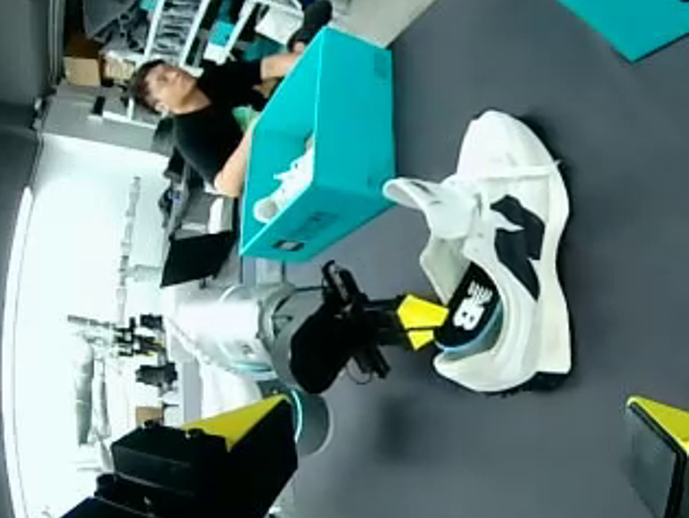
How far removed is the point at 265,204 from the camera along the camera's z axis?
0.89m

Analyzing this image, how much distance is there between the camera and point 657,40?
306 mm

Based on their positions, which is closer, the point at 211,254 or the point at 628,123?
the point at 628,123

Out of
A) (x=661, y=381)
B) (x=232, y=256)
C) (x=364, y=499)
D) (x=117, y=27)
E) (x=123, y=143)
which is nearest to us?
(x=661, y=381)

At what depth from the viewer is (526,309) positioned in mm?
376

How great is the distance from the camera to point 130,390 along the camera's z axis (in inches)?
158.07

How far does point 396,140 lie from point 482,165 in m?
0.30

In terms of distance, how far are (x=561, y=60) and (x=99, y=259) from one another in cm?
484.5

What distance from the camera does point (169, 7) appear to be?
3.15 meters

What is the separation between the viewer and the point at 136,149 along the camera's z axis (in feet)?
15.61

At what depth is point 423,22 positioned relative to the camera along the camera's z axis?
686 millimetres

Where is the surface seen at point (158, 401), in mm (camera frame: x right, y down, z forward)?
(-1887, 1365, 4128)

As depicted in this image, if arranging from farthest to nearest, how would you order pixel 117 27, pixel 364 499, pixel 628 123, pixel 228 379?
pixel 117 27 → pixel 364 499 → pixel 228 379 → pixel 628 123

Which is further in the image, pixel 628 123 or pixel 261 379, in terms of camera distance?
pixel 261 379

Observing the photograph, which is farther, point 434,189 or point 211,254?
point 211,254

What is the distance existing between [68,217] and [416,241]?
4834 mm

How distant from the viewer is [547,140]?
43.4 cm

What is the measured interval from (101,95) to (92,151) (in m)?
0.66

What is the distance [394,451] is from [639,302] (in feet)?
1.38

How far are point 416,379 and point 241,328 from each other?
241 mm

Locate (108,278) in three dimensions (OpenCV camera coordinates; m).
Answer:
(-2.485, 0.221, 4.336)

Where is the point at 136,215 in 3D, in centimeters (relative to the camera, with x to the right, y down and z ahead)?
(-227.1, -43.1, 459.8)

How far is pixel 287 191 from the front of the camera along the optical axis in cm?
82.2
